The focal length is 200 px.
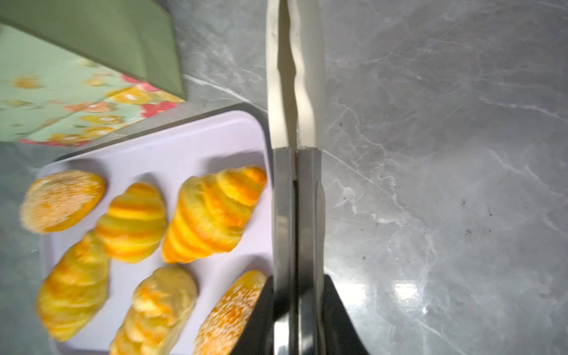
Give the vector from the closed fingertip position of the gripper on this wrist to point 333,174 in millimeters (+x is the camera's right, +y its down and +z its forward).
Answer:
(38, -48, 111)

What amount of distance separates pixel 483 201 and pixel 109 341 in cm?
48.4

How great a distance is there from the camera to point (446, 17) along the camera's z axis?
0.18 metres

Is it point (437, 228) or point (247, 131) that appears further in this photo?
point (247, 131)

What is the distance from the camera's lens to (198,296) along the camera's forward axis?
245mm

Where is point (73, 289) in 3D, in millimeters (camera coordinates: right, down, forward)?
(-281, 138, 250)

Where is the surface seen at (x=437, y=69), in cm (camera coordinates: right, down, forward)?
(12.7, -8.8, 18.2)

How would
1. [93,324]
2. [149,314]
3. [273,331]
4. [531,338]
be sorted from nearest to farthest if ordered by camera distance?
1. [273,331]
2. [531,338]
3. [149,314]
4. [93,324]

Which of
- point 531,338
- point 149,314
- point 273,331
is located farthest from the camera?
point 149,314

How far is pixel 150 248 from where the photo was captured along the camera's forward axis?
243 mm

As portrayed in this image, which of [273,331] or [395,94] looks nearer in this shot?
[273,331]

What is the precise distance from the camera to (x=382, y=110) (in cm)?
19.4

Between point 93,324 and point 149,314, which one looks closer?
point 149,314

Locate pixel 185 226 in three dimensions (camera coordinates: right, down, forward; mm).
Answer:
(-106, 49, 189)

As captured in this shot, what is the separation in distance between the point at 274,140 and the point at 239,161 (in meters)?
0.17

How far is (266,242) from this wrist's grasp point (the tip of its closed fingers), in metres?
0.13

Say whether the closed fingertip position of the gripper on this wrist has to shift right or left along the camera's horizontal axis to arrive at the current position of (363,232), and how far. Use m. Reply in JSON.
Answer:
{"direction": "right", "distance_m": 0.066}

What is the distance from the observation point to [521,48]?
0.547 ft

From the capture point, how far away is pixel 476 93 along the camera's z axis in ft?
0.57

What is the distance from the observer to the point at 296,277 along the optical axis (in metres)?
0.07

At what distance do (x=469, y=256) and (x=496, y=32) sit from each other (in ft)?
0.60

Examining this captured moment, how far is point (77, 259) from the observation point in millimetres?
255

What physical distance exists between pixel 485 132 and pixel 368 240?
0.14m

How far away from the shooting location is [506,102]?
169 mm

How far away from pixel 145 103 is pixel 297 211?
0.25 metres

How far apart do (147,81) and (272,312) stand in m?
0.23

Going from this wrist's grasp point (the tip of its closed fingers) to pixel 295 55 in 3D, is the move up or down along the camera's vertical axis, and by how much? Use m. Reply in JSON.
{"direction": "up", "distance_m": 0.090}
